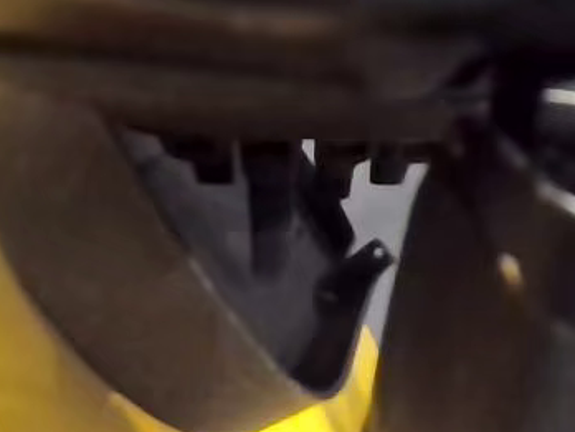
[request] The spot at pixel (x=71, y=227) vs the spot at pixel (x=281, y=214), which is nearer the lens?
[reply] The spot at pixel (x=71, y=227).
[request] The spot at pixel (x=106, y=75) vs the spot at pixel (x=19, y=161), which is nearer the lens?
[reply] The spot at pixel (x=106, y=75).
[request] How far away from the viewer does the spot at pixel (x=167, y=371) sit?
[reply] Approx. 11.1 cm.
